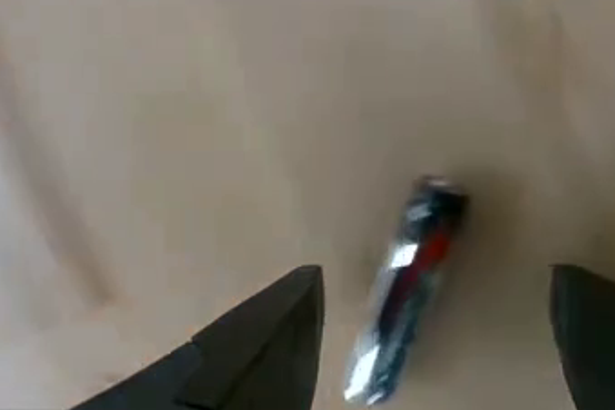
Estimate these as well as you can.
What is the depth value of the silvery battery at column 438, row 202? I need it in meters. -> 0.109 meters.
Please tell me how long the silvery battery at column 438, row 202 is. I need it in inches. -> 1.9 inches.
